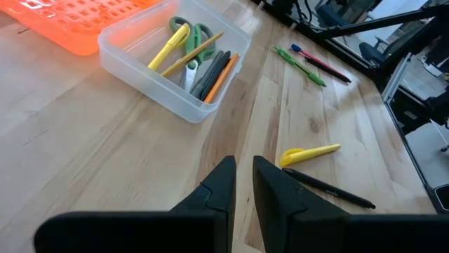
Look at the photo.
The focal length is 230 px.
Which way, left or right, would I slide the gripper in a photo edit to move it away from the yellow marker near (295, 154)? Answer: Left.
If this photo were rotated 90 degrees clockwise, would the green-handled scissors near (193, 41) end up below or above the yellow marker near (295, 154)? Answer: Above.
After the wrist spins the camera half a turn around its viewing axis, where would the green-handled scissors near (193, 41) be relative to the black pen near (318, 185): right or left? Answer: Right.
